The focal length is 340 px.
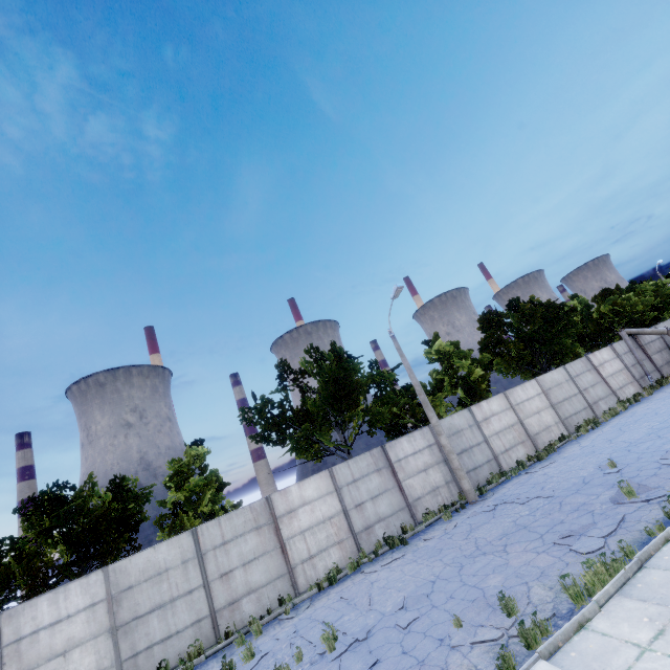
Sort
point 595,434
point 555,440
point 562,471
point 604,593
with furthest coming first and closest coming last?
point 555,440 → point 595,434 → point 562,471 → point 604,593

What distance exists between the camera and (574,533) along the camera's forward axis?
8.66 meters

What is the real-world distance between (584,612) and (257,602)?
11.0 meters

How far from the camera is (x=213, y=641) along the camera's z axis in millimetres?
11531

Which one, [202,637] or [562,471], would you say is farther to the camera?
[562,471]

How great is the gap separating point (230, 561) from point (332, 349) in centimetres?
1171

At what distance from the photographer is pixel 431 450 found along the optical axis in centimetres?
1689

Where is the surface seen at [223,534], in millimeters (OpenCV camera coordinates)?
(-4272, 7641, 12836)

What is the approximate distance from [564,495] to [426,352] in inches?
493

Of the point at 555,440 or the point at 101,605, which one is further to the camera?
the point at 555,440

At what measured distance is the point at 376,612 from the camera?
902 centimetres

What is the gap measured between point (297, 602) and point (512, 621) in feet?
27.5

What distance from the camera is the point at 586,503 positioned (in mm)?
10172

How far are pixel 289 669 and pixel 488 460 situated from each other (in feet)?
43.8

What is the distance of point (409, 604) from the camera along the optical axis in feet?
28.3

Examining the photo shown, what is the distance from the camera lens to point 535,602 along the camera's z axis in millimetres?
6738

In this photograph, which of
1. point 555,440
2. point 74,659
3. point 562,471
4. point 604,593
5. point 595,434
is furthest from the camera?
point 555,440

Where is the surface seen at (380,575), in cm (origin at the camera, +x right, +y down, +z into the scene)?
(155, 817, 1140)

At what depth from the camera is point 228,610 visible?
12.0 metres

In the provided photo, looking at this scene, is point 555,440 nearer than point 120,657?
No

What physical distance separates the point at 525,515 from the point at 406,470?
5.70 m

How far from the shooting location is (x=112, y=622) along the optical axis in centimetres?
1102

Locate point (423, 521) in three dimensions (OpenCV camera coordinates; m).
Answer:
(3.98, 8.41, 15.07)
